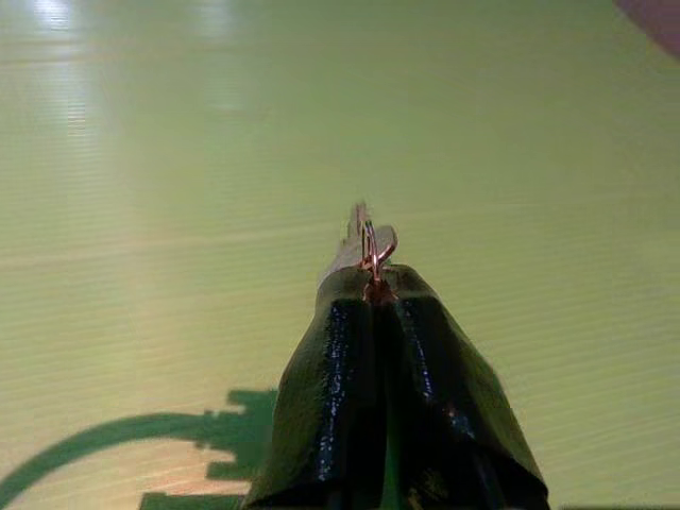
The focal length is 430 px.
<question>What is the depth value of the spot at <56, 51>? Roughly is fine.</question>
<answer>18 cm</answer>
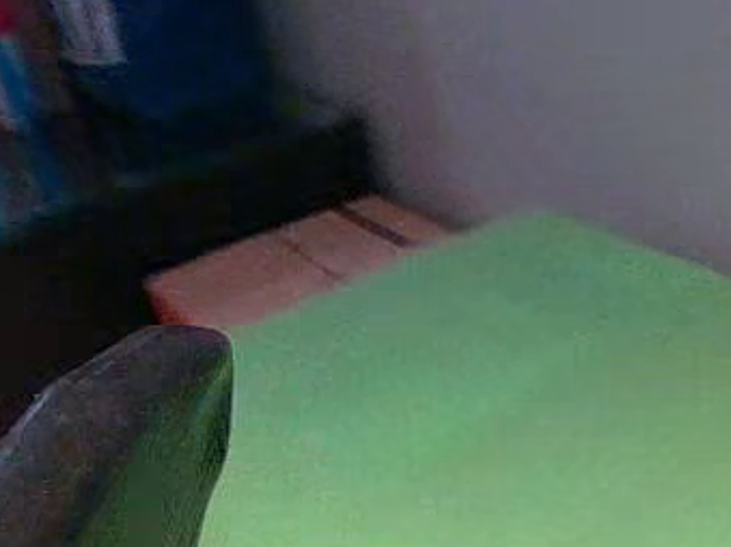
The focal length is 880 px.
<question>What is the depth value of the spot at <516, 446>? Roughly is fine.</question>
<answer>52 cm</answer>
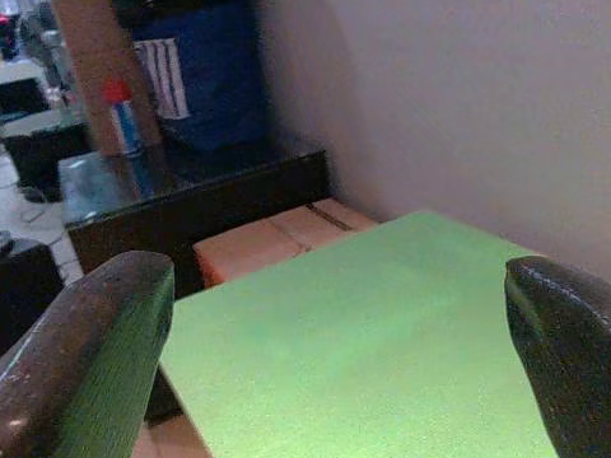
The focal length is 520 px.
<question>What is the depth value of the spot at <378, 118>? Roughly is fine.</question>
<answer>88 cm</answer>
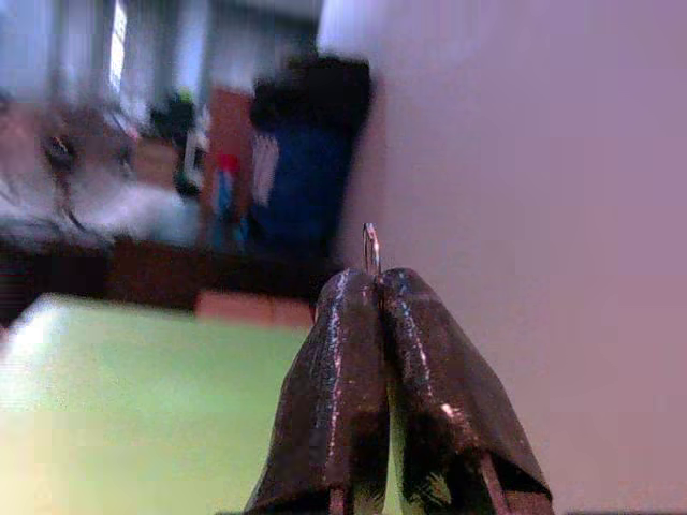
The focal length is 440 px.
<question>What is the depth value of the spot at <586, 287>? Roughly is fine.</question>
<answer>35 cm</answer>
